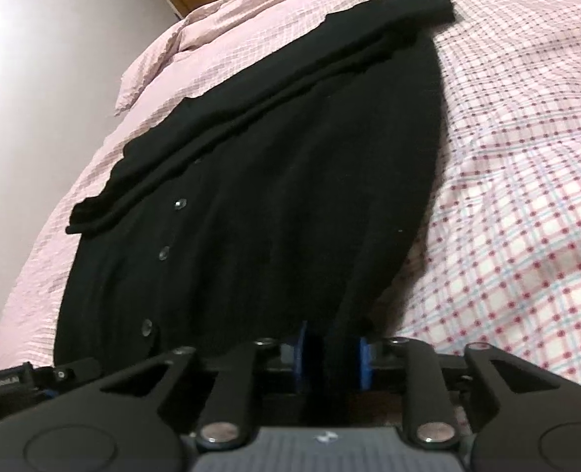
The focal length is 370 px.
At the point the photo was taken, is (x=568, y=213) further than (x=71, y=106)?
No

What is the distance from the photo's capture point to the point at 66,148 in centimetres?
191.2

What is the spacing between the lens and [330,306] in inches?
6.26

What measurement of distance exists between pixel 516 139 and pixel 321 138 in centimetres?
12.3

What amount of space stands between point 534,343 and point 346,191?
0.401 feet

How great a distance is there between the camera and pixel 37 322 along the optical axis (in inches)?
15.98

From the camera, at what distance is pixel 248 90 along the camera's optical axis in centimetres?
39.8

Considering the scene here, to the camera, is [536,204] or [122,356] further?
[122,356]

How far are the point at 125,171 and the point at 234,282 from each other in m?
0.337

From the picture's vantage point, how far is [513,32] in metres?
0.195

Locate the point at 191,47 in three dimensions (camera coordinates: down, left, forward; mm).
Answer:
(-645, 354, 1122)

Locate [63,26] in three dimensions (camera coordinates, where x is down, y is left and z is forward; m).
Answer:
(-1.497, 1.683, 1.966)

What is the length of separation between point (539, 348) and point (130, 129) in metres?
0.887

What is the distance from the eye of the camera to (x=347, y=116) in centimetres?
23.3

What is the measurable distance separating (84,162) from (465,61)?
2309 millimetres

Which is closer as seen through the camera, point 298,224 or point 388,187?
point 388,187

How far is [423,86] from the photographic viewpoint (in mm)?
207

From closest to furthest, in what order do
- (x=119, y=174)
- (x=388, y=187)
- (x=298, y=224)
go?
(x=388, y=187) → (x=298, y=224) → (x=119, y=174)

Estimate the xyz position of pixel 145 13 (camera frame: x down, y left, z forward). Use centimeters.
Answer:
(-204.5, 138.9, 277.5)

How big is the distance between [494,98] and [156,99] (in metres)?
0.841

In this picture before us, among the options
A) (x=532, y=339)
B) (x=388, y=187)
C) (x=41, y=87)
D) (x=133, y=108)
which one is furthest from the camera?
(x=41, y=87)

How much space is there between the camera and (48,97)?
6.004 feet

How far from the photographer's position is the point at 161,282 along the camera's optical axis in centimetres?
25.1
